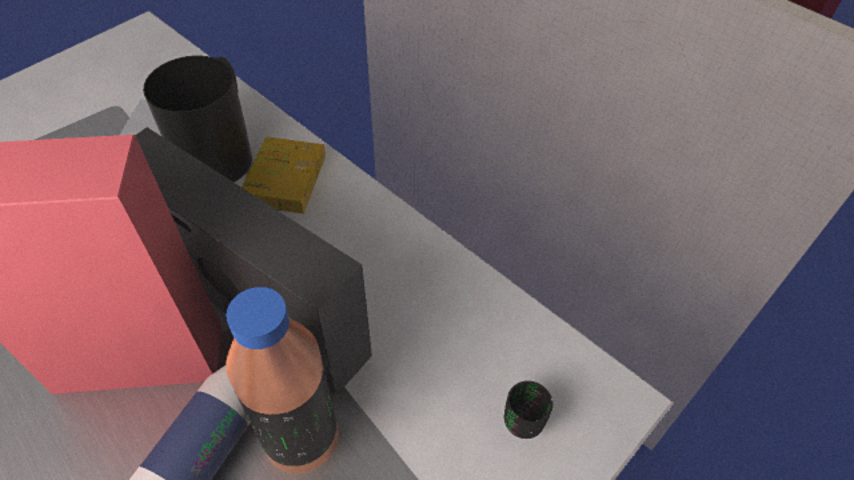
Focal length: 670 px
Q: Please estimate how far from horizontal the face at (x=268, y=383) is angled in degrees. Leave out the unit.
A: 68
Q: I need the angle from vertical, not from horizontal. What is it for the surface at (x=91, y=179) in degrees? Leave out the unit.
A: 90
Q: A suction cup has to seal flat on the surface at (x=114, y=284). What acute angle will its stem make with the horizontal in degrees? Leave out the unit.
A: 0
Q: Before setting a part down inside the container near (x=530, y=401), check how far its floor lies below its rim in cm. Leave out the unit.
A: 2.6
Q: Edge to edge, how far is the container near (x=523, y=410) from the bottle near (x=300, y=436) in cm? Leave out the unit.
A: 11.9
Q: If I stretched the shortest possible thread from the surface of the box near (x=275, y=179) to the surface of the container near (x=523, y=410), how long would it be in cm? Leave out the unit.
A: 24.9
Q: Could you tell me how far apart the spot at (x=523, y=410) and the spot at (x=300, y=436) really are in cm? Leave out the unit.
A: 16.6
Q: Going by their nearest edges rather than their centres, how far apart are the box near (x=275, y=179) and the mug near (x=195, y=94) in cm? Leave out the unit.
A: 0.9
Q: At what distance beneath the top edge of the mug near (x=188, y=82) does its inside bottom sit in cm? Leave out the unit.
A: 9.1
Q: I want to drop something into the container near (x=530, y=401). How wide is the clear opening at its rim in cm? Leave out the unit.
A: 2.8
